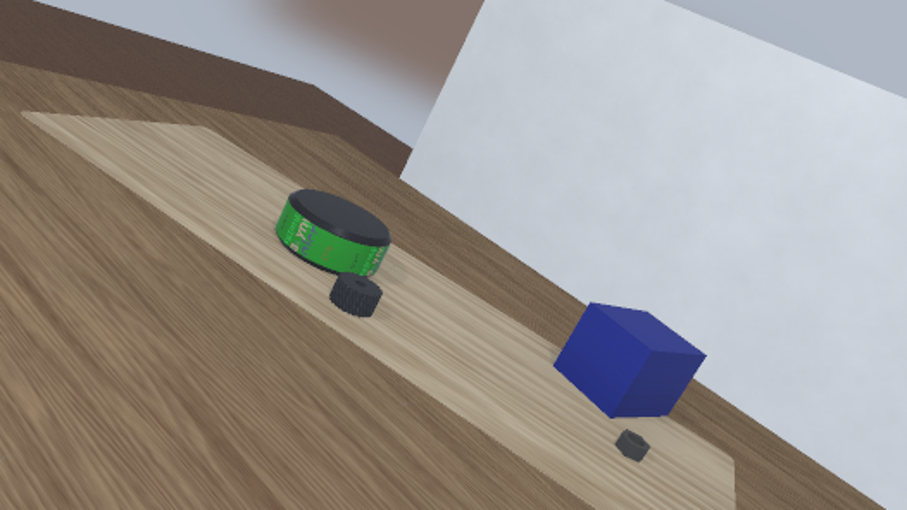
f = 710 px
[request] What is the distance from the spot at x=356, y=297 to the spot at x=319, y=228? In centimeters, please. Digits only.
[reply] 6.7
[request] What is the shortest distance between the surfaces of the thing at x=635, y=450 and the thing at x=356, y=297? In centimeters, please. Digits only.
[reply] 18.6
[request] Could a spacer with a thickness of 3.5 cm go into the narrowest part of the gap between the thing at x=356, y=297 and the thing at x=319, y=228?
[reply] No.
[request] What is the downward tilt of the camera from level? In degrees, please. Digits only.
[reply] 16
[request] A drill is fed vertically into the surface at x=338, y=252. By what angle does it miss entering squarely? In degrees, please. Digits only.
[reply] 90
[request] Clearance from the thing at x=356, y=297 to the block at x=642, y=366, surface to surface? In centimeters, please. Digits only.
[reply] 15.8
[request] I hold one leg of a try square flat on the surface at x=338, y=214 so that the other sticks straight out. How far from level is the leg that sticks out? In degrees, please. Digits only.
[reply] 90
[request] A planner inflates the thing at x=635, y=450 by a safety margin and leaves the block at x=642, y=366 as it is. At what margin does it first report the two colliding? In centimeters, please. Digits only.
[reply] 2.9
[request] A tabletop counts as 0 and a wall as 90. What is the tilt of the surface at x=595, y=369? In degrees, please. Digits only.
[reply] 90
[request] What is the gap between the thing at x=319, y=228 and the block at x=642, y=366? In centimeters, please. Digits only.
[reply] 15.6
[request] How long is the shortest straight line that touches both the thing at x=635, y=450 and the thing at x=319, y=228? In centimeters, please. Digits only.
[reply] 21.3
